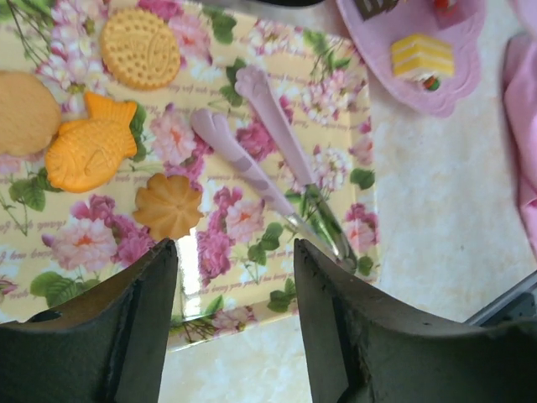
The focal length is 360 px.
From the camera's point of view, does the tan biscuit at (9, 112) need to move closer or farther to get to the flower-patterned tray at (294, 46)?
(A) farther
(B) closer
A
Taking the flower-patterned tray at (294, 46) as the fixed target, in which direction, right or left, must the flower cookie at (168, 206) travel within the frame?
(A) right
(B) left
A
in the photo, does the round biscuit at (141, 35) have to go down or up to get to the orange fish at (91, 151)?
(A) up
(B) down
B
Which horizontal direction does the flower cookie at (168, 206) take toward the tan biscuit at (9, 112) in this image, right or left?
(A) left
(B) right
A
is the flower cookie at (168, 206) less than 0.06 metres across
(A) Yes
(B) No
A
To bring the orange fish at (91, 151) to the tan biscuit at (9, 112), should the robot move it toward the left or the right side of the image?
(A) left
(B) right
A
